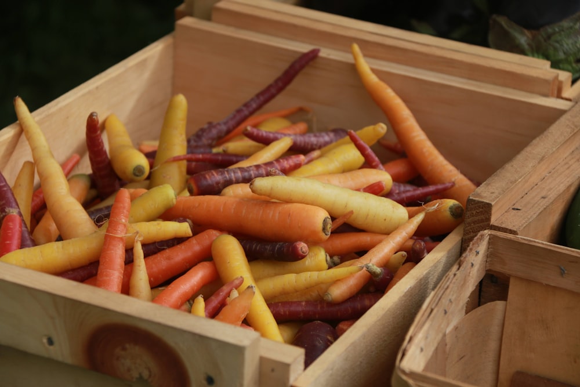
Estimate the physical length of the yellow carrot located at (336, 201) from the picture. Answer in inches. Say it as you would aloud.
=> Five inches.
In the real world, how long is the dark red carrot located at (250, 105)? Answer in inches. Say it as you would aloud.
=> Seven inches.
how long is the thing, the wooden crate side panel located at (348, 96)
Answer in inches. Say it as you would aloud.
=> Fifteen inches.
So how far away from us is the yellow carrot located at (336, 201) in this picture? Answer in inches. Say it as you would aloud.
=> Forty-three inches.
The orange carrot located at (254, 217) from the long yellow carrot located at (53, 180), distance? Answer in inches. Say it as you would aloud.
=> Eight inches.
